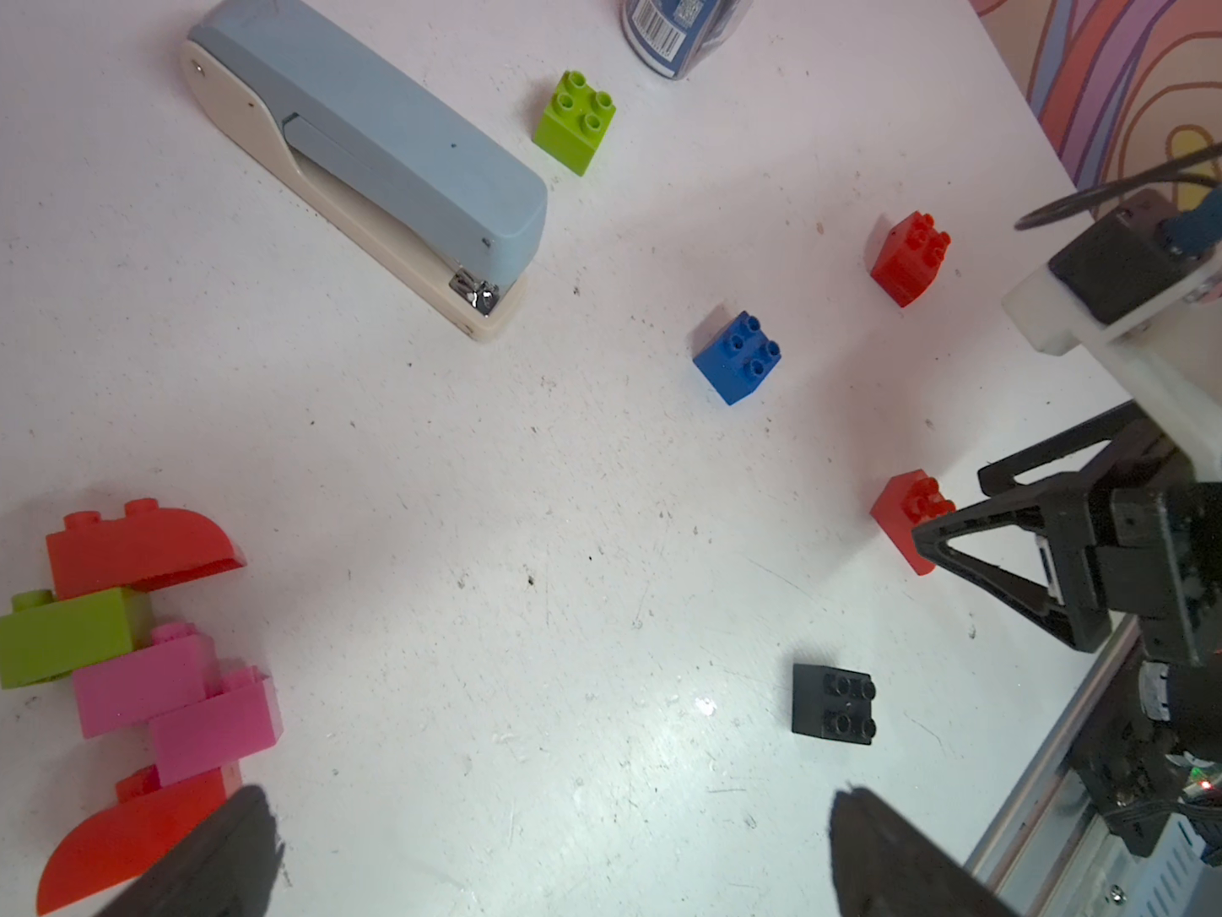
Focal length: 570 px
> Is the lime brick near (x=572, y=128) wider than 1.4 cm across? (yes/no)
yes
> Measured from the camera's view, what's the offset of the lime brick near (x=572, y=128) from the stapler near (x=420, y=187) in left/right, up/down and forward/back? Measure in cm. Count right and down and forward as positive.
[5.9, -6.8, 7.8]
